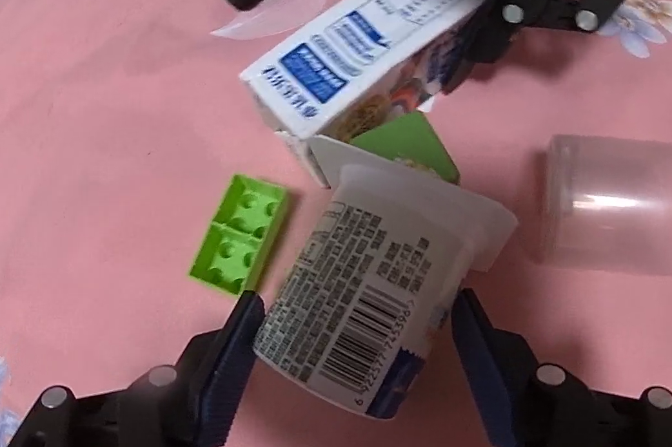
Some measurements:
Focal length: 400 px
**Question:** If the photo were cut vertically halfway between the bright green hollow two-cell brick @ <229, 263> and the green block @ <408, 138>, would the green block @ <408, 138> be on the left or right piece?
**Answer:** right

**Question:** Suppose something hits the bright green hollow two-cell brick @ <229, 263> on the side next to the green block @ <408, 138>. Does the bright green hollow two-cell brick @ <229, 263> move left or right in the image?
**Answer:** left

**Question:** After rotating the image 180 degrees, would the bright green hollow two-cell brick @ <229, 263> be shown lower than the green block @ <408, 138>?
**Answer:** no

